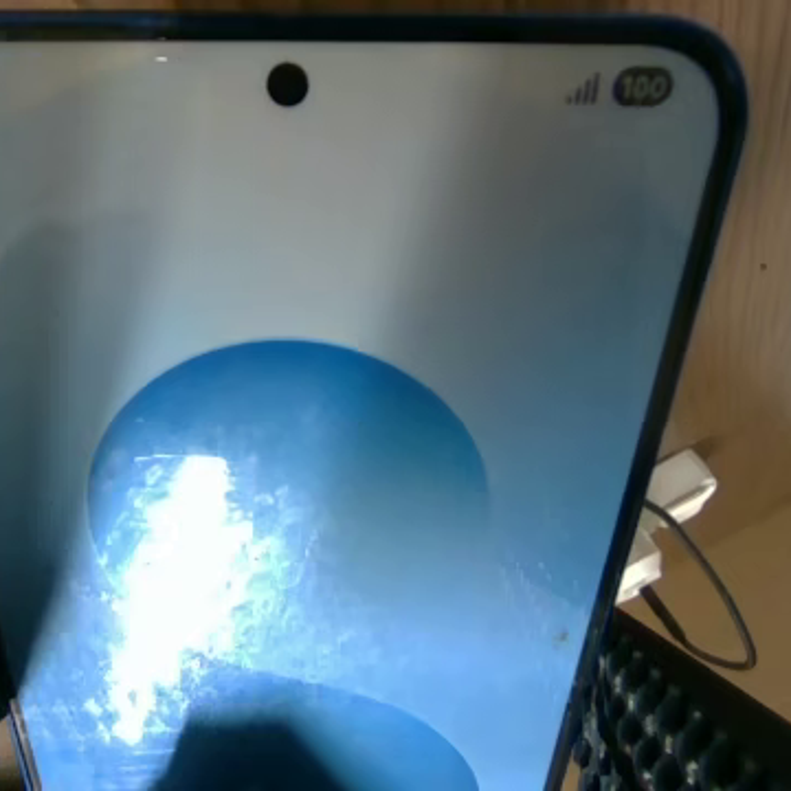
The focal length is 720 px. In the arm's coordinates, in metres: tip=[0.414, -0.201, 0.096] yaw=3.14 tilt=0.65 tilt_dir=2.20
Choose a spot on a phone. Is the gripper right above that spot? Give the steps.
Phone: pixel (299, 251)
Going straight down, the gripper lands at: (285, 648)
Offset right in the picture ≈ 0.010 m
Offset up in the picture ≈ 0.051 m
Picture right, in the arm's axes = (cos(yaw), sin(yaw)) = (cos(3.14), sin(3.14)) = (-1.000, 0.002)
Picture up, in the arm's axes = (-sin(yaw), cos(yaw)) = (-0.002, -1.000)
Move = offset right · picture right + offset up · picture up = 0.010 · (-1.000, 0.002) + 0.051 · (-0.002, -1.000) = (-0.010, -0.051) m
Target = tip + move = (0.414, -0.201) + (-0.010, -0.051) = (0.404, -0.252) m
Distance to move = √((-0.010)² + (-0.051)²) = 0.052 m
Lined up (within 0.02 m)? 0.052 ≥ 0.02, so no
